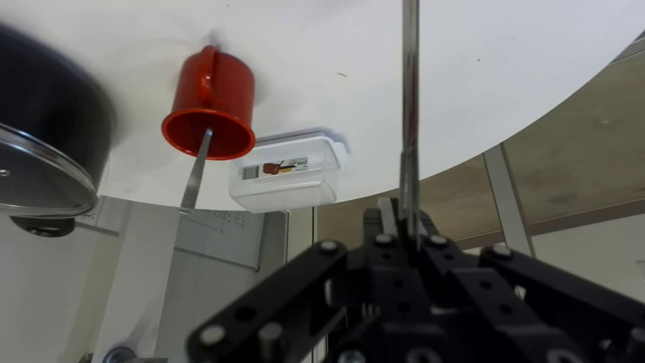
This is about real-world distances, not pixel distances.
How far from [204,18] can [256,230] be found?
1.585 meters

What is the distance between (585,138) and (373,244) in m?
1.989

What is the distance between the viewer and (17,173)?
344 mm

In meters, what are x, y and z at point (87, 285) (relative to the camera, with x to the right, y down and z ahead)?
(-0.753, 0.334, 1.189)

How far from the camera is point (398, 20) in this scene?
13.37 inches

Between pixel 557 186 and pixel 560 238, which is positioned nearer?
pixel 557 186

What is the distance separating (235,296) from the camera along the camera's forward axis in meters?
1.640

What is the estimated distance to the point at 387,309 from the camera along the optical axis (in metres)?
0.089

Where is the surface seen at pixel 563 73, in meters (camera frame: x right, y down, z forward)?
(0.261, -0.116, 0.400)

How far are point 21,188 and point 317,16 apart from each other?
13.34 inches

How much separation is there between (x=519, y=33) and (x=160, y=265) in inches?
47.89

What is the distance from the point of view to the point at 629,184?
81.97 inches

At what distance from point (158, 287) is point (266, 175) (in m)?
0.915

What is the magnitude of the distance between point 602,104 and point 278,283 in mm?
1832

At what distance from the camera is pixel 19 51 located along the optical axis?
347 mm

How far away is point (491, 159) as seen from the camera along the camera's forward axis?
1290mm

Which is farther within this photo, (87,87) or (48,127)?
(87,87)

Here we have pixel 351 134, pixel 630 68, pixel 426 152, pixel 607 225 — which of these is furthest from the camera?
pixel 607 225

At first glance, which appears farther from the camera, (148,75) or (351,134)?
(351,134)

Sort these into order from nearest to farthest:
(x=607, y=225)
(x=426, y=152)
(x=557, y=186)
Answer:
1. (x=426, y=152)
2. (x=557, y=186)
3. (x=607, y=225)

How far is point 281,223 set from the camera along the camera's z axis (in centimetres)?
201.4

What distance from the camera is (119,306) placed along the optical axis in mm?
1082

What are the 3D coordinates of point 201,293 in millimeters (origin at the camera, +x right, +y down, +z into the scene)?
(-494, 461, 1515)
